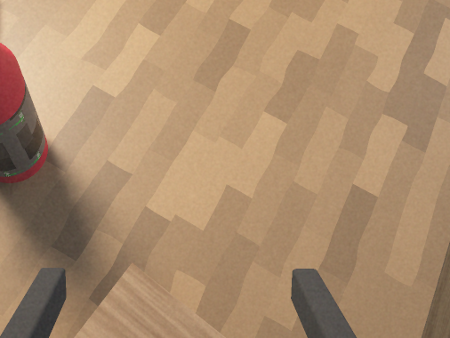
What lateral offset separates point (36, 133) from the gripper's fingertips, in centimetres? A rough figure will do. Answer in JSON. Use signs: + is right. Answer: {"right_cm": -9}
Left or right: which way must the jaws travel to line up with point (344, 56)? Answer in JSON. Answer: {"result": "right"}
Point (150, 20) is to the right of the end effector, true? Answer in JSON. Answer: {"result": false}
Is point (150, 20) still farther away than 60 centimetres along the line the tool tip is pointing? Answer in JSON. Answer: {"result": false}
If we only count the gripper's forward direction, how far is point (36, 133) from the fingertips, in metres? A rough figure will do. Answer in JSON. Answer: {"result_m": 0.21}
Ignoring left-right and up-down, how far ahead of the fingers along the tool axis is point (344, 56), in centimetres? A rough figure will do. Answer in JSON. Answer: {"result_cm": 32}
